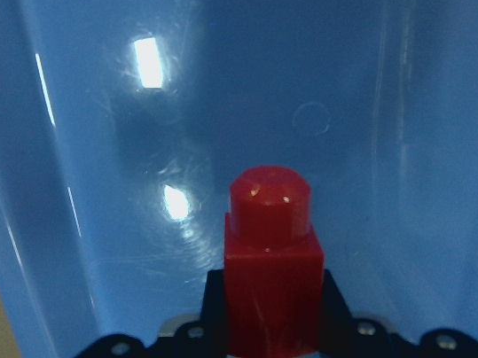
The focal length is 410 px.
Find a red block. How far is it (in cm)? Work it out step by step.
Position in the image: (272, 249)
Edges: (224, 261), (323, 261)
Span in pixels = 323 − 224 = 99 px
True span ≈ 3.0 cm
Depth = focal length × true span ÷ span in pixels = 410 × 3.0 ÷ 99 = 12.4 cm
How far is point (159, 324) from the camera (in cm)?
11.9
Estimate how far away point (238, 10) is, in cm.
15.7
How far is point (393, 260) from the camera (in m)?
0.207
